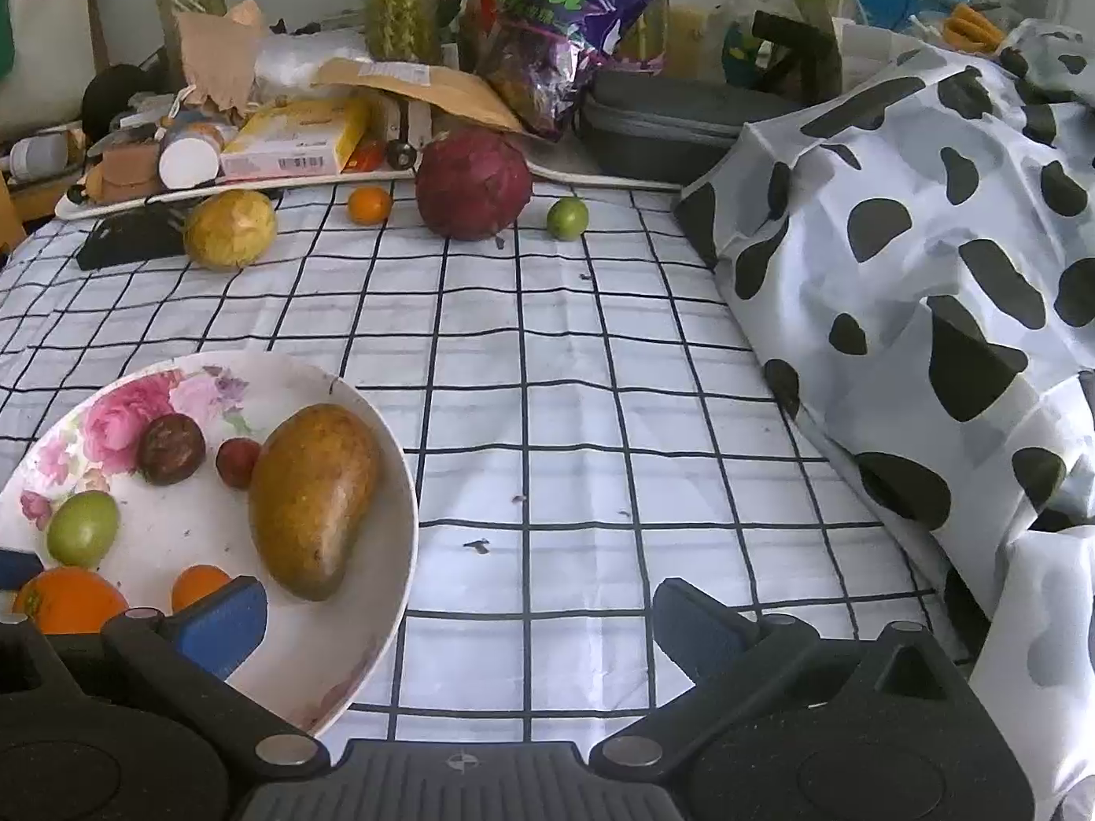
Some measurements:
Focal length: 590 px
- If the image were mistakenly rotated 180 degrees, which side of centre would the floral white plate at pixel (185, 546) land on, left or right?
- right
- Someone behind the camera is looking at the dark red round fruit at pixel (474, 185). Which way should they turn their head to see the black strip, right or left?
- left
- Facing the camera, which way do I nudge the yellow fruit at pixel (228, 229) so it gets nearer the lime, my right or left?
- left
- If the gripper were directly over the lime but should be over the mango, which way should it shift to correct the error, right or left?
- left
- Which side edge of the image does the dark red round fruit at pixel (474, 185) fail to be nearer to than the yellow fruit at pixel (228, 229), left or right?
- left
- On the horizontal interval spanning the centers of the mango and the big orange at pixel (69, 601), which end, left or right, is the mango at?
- right
